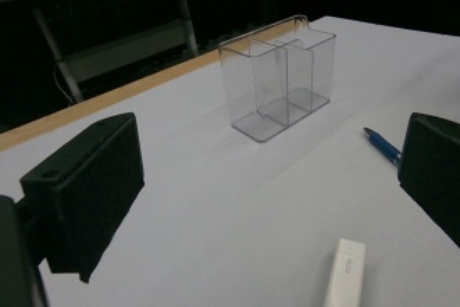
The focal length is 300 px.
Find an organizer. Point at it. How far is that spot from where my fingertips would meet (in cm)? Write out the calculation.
Where the fingertips would meet: at (275, 145), depth: about 11.2 cm
Organizer: at (281, 84), depth: about 31.8 cm
Forward = object depth - fingertip depth = 31.8 - 11.2 = 20.6 cm
Right of the fingertips: about 2.4 cm
Down from the fingertips: about -6.2 cm
Distance = sqrt(forward^2 + right^2 + down^2) = sqrt(20.6^2 + 2.4^2 + (-6.2)^2) = 21.6 cm
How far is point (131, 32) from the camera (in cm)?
212.5
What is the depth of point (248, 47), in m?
0.336
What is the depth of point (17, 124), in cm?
180.3
